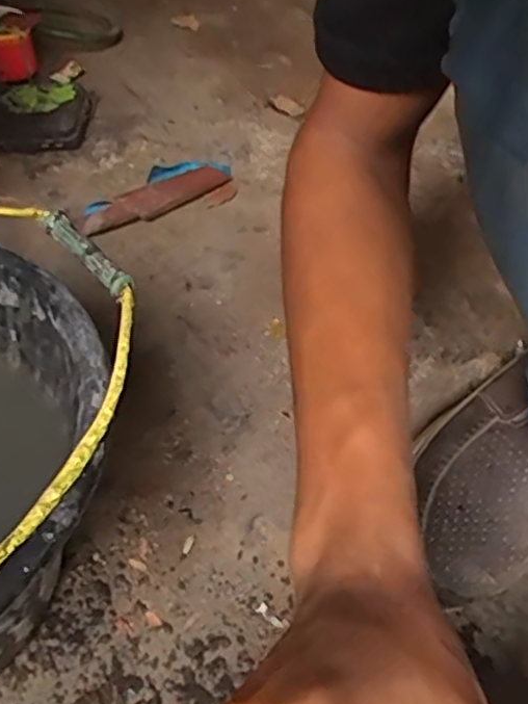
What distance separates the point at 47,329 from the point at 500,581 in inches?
13.38

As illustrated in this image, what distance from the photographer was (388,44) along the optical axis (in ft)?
0.972

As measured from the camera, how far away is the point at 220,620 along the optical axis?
1.556ft

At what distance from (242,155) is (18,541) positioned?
1.968ft

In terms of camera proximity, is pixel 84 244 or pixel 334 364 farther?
pixel 84 244

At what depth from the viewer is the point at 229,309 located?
0.651 meters

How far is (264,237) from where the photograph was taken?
72.3 centimetres

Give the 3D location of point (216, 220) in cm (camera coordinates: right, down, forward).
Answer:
(-5.3, -14.7, 73.9)

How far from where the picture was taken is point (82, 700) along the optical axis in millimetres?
432

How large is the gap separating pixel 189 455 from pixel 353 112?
314 millimetres

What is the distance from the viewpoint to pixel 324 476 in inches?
11.06

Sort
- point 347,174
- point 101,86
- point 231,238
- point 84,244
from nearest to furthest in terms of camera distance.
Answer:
point 347,174 < point 84,244 < point 231,238 < point 101,86

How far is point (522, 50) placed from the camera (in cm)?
17.3

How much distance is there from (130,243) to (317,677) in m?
0.586

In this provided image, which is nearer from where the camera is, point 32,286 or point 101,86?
point 32,286

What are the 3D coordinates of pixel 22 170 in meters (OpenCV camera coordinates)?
(-0.275, -0.208, 0.752)

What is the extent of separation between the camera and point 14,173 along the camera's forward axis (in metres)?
0.751

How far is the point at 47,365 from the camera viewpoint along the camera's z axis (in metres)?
0.425

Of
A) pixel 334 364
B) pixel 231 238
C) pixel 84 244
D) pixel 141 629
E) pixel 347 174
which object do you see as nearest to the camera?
pixel 334 364

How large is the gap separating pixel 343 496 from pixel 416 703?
8.9 centimetres

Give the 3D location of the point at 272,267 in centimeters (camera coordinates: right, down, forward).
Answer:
(0.9, -8.8, 68.8)

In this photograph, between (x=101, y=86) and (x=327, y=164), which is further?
(x=101, y=86)

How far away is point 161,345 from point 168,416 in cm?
7.1
